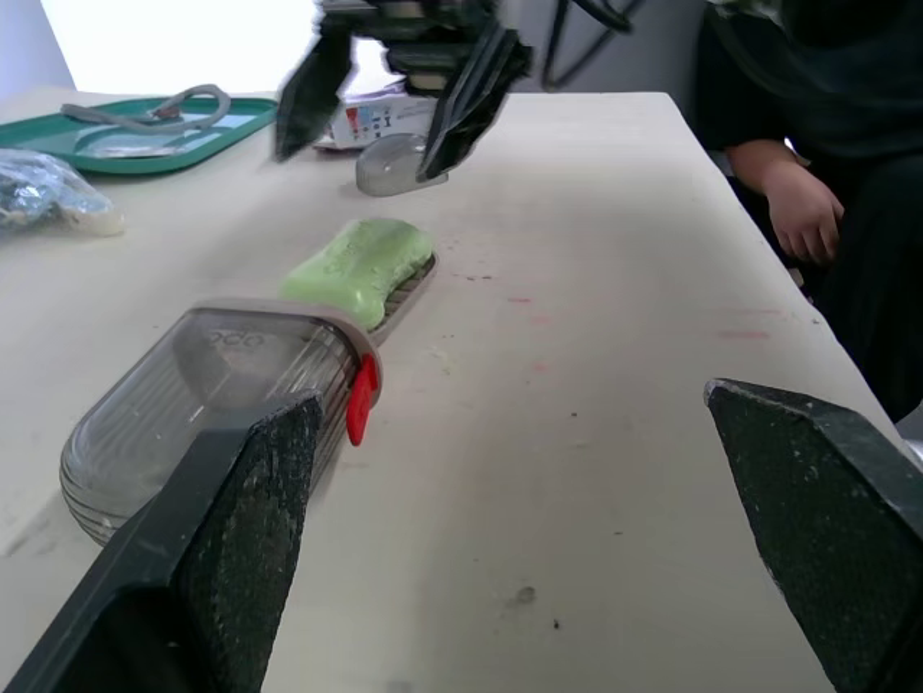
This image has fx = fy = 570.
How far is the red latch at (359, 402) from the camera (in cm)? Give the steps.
Real size ~ 2.8 cm
Edges: (350, 439), (372, 357)
Size in the image = sqrt((372 - 350)**2 + (439 - 357)**2) = 85 px
Distance from the camera = focal length * real size / size in the image = 570 * 2.8 / 85 = 18.8 cm
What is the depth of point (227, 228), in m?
0.354
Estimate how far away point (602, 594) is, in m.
0.141
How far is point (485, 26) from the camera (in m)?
0.223
